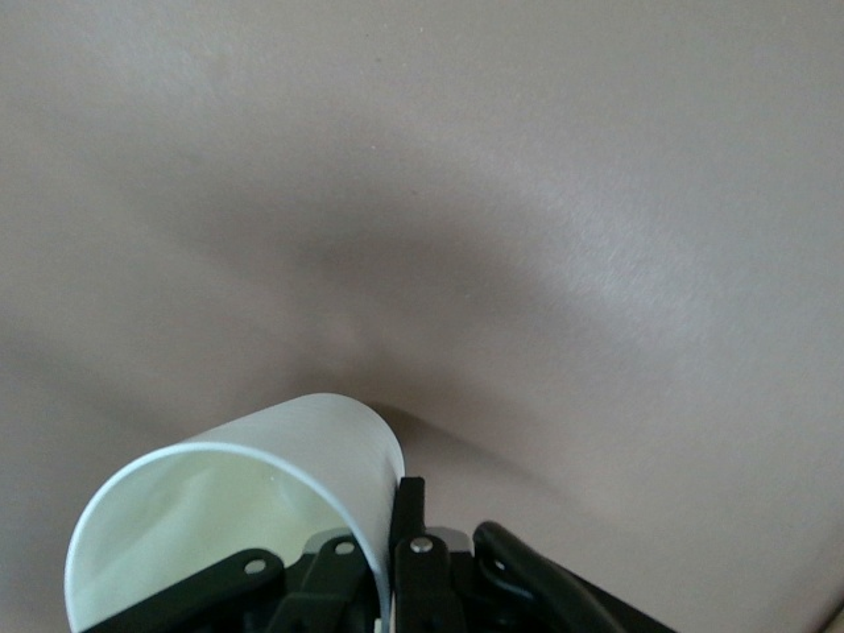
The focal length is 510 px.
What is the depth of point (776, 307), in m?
0.18
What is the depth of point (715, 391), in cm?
18.2
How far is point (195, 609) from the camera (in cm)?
9.5
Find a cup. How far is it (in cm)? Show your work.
Position in the image: (306, 467)
Edge pixels: (81, 517), (390, 507)
Span in pixels = sqrt((390 - 81)**2 + (517 - 507)**2) = 309 px
Real span ~ 7.5 cm
Distance from the camera = focal length * real span / span in pixels = 510 * 7.5 / 309 = 12.4 cm
